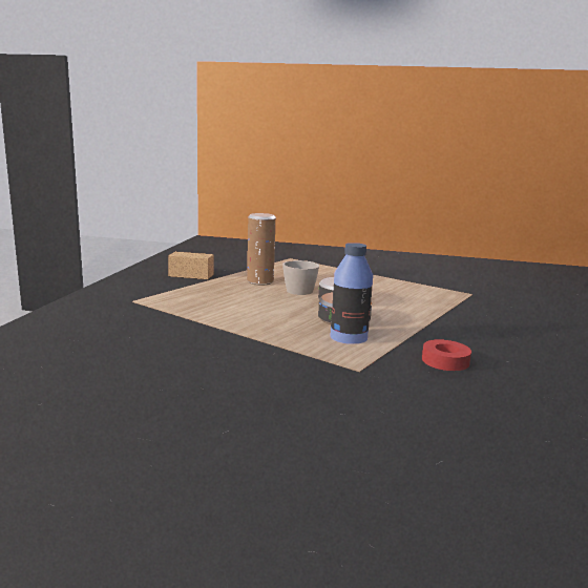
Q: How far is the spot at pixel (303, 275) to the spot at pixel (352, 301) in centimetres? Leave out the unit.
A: 23.9
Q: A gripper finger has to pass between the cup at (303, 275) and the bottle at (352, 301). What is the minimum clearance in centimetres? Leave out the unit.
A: 18.3
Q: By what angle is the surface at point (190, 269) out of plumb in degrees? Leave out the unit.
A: 0
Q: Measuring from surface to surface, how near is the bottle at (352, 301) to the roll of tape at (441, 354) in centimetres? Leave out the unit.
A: 8.5
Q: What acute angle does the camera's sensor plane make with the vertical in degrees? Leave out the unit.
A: 16
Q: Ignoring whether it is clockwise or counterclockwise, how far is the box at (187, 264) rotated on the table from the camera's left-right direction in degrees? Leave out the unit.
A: 8
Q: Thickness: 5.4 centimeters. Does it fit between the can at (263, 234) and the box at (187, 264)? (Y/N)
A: Y
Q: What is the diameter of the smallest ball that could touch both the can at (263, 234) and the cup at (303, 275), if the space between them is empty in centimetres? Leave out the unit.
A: 3.3
